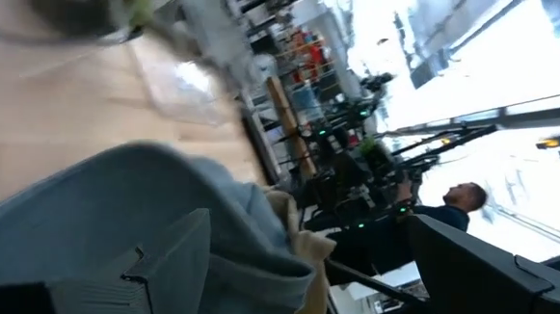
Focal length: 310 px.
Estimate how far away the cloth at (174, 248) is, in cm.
21.6
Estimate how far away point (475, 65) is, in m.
3.876
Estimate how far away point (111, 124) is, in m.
0.308
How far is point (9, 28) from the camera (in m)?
0.240
